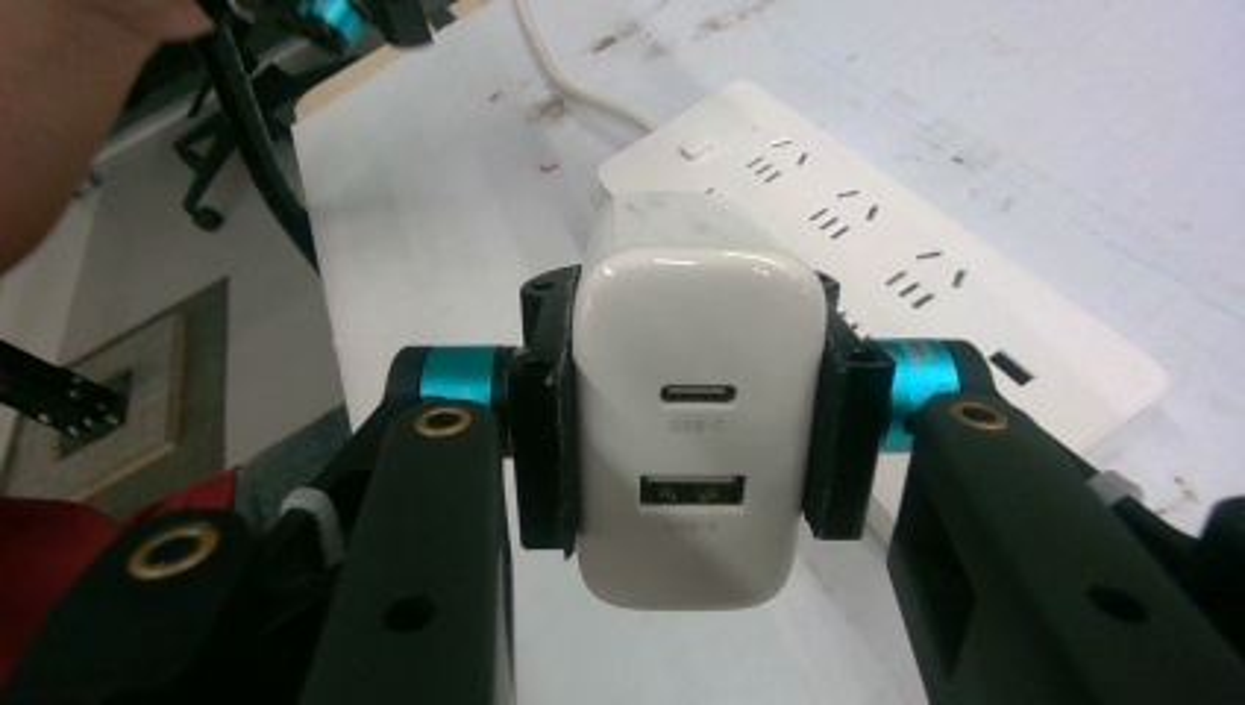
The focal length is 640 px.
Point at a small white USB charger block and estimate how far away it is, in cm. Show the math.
Pixel: (697, 327)
Edge pixels: (579, 402), (811, 402)
Size in pixels = 811 - 579 = 232 px
Actual size ≈ 3.3 cm
Depth = focal length × actual size / size in pixels = 640 × 3.3 / 232 = 9.1 cm
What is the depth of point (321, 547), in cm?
7.1
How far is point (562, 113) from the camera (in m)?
0.373
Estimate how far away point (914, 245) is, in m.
0.220
